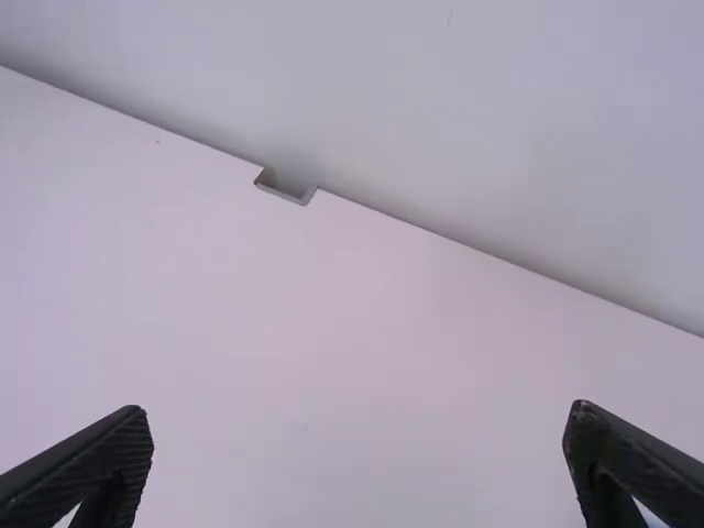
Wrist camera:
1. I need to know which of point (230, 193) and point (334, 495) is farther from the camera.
Point (230, 193).
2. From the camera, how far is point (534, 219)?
Approx. 43.1 centimetres.
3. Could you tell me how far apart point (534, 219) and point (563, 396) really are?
Approx. 17.1 centimetres.
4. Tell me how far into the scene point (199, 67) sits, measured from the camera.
Approx. 44.7 centimetres.
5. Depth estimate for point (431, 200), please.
Approx. 46.4 centimetres.
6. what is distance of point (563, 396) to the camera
Approx. 37.7 centimetres.
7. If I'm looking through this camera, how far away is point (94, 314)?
Approx. 36.2 centimetres.
